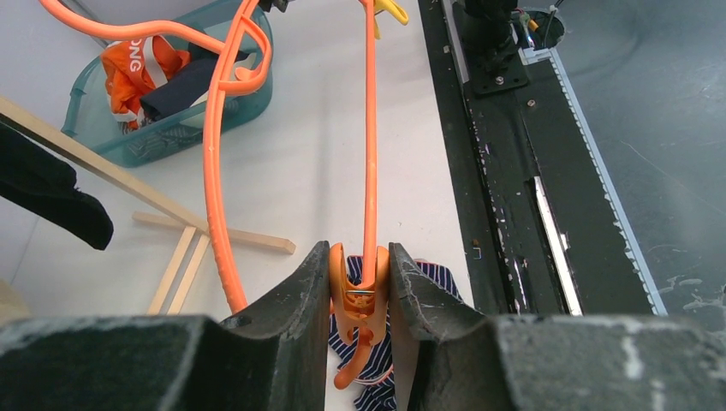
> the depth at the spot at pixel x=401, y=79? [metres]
0.554
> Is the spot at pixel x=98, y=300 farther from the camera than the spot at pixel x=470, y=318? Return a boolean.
True
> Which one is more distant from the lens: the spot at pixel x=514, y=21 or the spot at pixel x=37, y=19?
spot at pixel x=37, y=19
